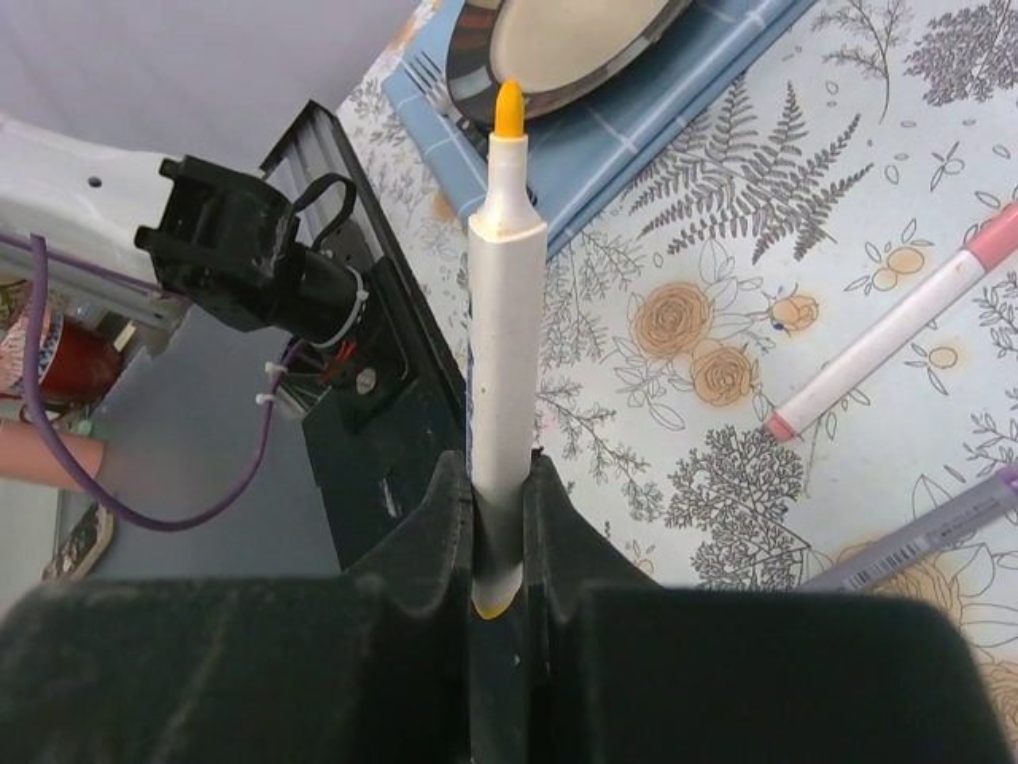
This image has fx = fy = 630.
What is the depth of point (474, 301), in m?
0.100
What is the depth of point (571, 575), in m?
0.079
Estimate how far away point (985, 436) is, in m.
0.208
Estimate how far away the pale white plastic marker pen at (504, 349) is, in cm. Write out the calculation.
Actual size ≈ 1.1 cm
Edges: (470, 349), (538, 349)
Apparent size = 538 - 470 = 68 px
Distance from the camera = focal length × actual size / apparent size = 630 × 1.1 / 68 = 10.2 cm
